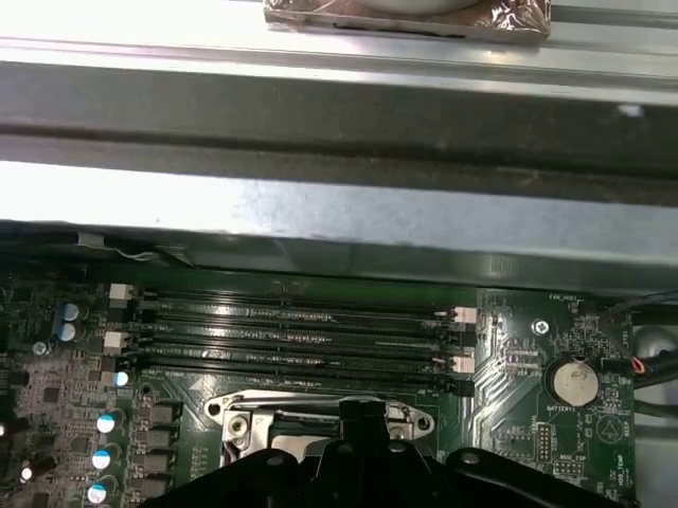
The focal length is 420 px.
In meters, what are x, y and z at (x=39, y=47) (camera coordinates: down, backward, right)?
(-0.120, -0.236, -0.168)

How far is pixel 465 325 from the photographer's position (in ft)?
0.621

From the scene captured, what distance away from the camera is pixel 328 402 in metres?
0.185

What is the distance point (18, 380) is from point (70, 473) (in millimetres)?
48

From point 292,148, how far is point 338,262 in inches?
4.46

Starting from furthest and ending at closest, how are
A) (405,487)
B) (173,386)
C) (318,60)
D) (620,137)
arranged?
1. (318,60)
2. (173,386)
3. (405,487)
4. (620,137)

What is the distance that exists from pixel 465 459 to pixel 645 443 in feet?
0.510

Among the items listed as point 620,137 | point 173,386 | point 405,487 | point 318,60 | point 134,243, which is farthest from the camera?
point 318,60

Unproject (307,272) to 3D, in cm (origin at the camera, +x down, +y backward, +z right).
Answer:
(0.6, -19.2, -1.3)

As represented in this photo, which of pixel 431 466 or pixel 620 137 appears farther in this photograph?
pixel 431 466

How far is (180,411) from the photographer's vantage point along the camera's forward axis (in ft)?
0.615

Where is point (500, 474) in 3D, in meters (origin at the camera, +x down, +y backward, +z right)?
(0.052, -0.100, 0.040)

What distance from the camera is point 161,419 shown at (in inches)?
7.14

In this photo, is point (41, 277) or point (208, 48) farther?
point (208, 48)

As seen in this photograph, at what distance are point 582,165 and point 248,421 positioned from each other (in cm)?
17.2

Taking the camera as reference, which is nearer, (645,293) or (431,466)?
(431,466)

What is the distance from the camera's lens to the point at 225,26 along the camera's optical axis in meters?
0.238

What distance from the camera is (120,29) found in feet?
0.777

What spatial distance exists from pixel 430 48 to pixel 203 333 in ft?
0.644

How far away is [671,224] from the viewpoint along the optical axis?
0.048 metres

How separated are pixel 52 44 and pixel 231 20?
10.2 cm

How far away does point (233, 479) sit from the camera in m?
0.097

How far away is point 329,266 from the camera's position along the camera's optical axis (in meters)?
0.171
